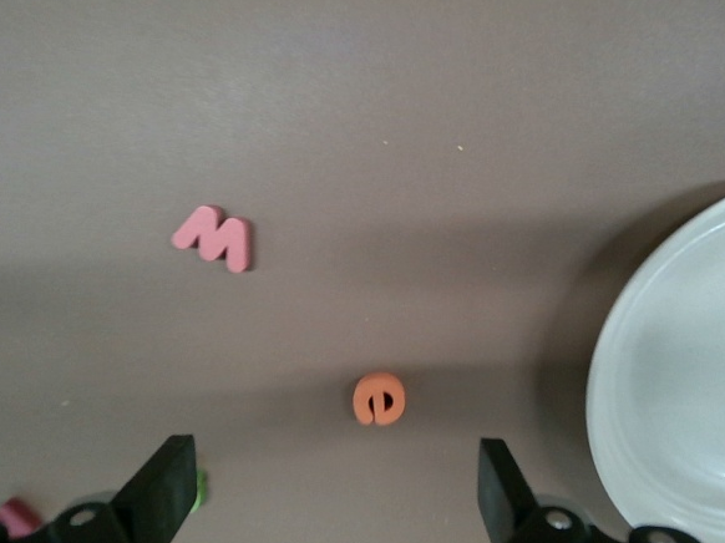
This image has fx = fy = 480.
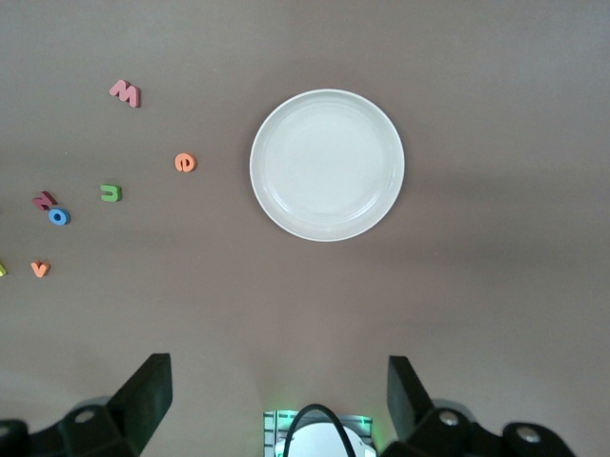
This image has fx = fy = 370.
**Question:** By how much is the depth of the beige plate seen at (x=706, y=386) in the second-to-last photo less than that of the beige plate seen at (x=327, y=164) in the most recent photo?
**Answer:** 267 mm.

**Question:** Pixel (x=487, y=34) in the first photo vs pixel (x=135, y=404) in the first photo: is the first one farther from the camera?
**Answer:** Nope.

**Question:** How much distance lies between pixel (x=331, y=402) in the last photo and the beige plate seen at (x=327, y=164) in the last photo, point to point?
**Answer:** Roughly 423 mm.

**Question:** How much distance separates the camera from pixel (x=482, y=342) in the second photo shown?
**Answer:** Roughly 590 mm.

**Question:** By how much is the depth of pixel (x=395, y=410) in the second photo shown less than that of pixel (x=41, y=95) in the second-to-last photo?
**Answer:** 89 mm.

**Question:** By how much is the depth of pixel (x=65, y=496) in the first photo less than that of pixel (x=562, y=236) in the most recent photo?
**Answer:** 249 mm.

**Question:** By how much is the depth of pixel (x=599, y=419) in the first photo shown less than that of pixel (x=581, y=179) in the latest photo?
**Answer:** 277 mm.

